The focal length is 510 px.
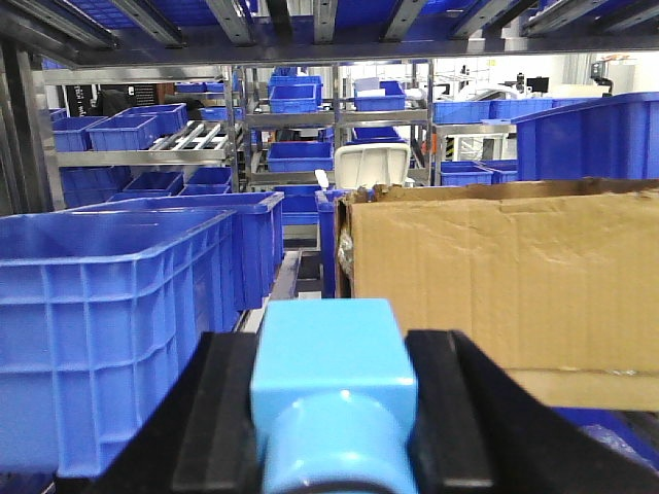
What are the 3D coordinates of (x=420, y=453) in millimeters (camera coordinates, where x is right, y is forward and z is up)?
(15, 82, -35)

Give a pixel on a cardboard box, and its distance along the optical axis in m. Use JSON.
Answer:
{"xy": [493, 277], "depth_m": 0.430}

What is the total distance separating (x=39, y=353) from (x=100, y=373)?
0.041 m

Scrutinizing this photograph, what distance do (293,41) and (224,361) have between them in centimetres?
107.7

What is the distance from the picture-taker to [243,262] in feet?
2.684

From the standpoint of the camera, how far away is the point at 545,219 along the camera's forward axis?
41.3 cm

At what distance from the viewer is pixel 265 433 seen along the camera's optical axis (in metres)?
0.086

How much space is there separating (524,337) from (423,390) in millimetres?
377

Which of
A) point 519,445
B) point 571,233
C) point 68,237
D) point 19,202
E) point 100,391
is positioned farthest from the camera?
point 19,202

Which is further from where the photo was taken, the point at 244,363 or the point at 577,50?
the point at 577,50

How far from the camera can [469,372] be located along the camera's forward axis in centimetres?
9.6

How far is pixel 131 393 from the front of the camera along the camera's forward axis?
369 mm

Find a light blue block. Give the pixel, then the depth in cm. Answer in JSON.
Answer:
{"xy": [335, 386], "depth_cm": 8.8}

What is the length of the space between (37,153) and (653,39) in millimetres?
1198

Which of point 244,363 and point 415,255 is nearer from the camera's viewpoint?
point 244,363

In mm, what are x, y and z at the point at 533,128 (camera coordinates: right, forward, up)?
(423, 1054, 212)

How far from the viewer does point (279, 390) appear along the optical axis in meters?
0.087

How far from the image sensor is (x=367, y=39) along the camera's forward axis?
3.523 ft

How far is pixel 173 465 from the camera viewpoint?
0.073 m
